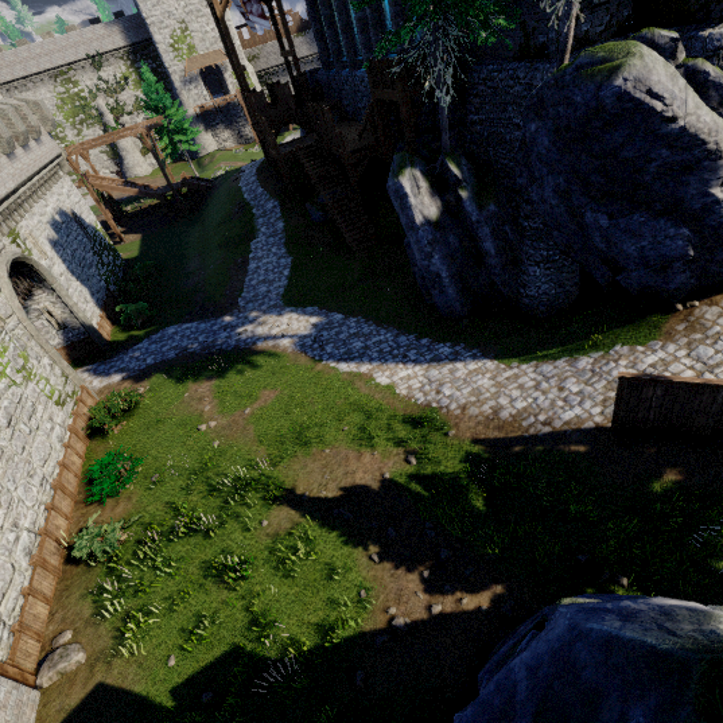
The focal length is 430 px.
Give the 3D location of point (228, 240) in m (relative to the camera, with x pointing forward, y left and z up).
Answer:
(30.30, 9.32, 8.48)

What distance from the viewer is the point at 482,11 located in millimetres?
12619

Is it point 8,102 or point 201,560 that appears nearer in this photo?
point 201,560

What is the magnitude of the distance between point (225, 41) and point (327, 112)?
1259cm

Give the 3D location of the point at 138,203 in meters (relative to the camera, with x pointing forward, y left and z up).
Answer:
(45.85, 23.58, 16.63)

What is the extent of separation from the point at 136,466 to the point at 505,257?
53.6 ft

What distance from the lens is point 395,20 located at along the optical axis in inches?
817

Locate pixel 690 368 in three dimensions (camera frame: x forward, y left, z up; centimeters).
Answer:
(1127, -871, -18)

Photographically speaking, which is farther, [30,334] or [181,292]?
[181,292]

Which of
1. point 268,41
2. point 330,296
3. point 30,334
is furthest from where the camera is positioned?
point 268,41

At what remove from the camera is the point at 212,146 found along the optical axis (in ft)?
195

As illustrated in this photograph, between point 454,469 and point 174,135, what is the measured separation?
4536 centimetres

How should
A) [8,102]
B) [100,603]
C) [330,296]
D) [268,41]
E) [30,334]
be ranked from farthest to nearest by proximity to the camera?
[268,41] > [8,102] > [330,296] > [30,334] > [100,603]

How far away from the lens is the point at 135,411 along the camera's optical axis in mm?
19173

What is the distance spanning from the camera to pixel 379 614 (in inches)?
398

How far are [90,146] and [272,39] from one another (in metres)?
35.1

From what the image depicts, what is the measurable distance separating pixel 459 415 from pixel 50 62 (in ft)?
219

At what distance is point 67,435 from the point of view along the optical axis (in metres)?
17.5

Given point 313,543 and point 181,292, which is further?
point 181,292

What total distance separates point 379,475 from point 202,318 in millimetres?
15639

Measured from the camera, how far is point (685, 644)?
4195 mm

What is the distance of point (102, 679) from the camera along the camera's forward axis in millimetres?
10624

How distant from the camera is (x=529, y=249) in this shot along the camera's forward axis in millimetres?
15997
